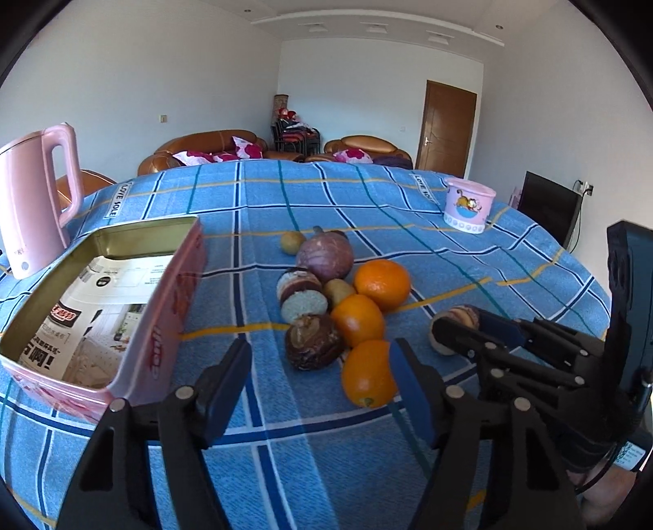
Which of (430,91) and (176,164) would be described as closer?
(176,164)

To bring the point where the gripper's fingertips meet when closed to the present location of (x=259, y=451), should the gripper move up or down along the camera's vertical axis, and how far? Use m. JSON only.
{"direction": "down", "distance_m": 0.051}

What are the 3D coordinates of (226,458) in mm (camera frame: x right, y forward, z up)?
(-46, 93, -89)

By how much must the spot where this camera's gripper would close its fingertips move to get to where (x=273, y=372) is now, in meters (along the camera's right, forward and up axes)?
(-0.027, 0.011, -0.022)

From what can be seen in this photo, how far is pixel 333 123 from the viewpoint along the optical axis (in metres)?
3.63

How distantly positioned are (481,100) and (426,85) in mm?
983

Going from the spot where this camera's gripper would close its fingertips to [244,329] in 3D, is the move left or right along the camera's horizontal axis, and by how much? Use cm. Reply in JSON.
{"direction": "left", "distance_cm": 5.3}

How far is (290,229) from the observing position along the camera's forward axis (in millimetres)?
313

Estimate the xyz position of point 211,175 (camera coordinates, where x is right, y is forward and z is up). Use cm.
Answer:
(-19.3, 38.9, 18.5)

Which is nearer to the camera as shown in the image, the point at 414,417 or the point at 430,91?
the point at 414,417

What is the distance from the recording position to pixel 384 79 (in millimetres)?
3011

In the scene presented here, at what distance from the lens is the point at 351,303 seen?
163 mm

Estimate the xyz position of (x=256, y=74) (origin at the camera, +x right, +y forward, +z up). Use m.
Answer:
(-0.991, 2.879, 3.241)

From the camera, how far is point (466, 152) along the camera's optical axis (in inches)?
128.75

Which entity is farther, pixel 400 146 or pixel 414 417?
pixel 400 146

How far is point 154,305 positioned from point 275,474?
11.2 cm

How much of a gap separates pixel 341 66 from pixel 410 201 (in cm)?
429.8

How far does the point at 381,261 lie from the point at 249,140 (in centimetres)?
343.5

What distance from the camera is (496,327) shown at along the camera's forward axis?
5.59 inches

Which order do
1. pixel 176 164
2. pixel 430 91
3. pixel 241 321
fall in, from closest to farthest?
pixel 241 321, pixel 176 164, pixel 430 91

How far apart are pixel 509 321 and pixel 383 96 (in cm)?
438.3

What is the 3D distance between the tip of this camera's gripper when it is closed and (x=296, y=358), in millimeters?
19

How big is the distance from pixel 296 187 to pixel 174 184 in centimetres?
22.1

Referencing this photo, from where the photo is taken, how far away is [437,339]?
5.96 inches

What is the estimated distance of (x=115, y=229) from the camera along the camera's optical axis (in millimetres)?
209

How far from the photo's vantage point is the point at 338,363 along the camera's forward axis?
0.498 ft

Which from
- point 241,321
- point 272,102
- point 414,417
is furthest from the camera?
point 272,102
